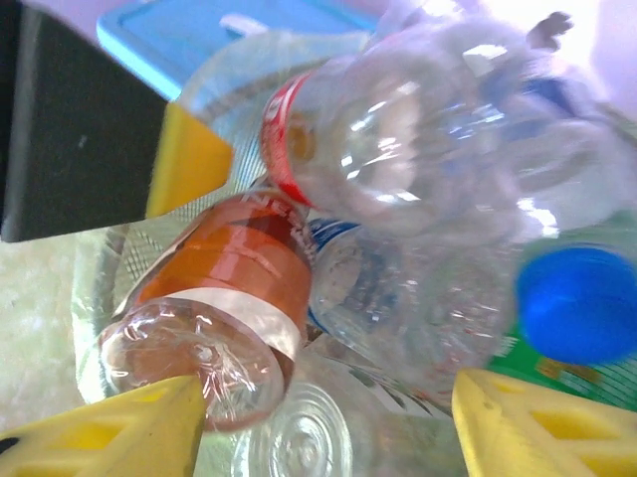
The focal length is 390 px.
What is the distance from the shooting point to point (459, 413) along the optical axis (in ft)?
0.296

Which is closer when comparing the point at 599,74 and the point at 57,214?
the point at 57,214

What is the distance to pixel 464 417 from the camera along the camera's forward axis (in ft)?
0.285

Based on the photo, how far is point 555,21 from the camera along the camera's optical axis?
353 millimetres

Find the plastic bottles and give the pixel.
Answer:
(418, 159)

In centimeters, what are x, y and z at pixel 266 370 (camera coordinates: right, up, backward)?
(-1.5, -3.7, -10.8)

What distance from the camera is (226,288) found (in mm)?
109

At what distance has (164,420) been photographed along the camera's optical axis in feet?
0.238

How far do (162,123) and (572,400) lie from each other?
0.383 feet

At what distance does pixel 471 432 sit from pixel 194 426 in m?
0.061

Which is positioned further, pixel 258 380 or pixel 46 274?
pixel 46 274

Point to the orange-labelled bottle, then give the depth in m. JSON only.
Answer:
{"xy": [229, 268], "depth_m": 0.116}

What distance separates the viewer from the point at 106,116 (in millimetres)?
100

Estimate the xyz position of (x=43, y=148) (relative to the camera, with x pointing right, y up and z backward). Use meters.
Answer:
(-0.069, 0.023, -0.095)

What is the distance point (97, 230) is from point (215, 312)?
0.259ft

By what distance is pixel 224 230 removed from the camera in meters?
0.130

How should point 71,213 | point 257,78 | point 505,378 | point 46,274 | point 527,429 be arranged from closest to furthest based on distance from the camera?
point 527,429 < point 505,378 < point 71,213 < point 257,78 < point 46,274

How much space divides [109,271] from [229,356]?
0.069m

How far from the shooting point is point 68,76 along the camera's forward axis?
0.093 metres
